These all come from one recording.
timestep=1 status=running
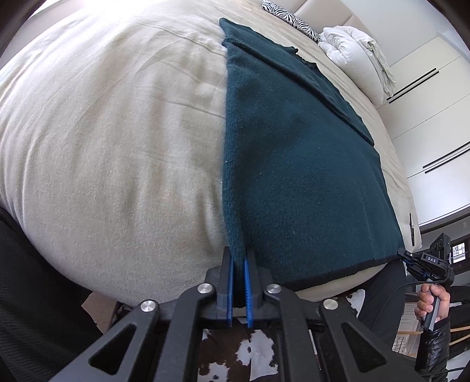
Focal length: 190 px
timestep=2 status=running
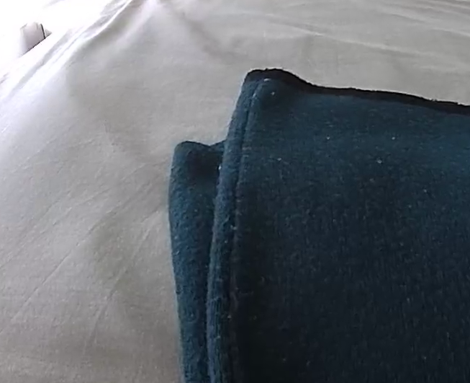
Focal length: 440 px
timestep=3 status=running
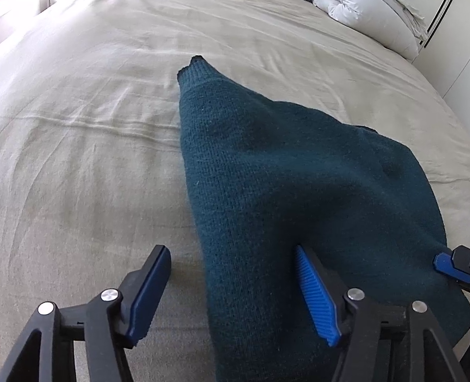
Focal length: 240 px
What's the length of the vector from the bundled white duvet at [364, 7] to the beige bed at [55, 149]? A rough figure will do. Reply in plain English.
Roughly 131 centimetres.
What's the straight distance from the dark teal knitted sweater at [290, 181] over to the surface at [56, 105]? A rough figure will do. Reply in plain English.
Roughly 19 centimetres in a straight line.
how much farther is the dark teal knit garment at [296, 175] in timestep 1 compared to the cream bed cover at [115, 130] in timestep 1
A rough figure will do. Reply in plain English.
The dark teal knit garment at [296, 175] in timestep 1 is 7 centimetres farther back.
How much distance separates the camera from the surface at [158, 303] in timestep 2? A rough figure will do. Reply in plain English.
Roughly 15 centimetres.
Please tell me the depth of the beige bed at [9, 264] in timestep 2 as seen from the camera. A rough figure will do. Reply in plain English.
Somewhere near 18 centimetres.
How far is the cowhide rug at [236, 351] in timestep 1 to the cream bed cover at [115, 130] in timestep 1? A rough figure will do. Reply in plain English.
Best guess: 24 centimetres.
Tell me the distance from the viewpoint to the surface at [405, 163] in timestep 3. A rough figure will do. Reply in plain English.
20 centimetres or so.
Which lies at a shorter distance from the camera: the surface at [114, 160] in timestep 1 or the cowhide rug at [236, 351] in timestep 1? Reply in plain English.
The surface at [114, 160] in timestep 1 is closer.
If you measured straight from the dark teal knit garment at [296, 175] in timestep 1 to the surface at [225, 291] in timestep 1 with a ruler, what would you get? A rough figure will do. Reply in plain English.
That's roughly 14 centimetres.
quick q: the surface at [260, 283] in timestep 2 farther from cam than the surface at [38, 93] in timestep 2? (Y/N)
N
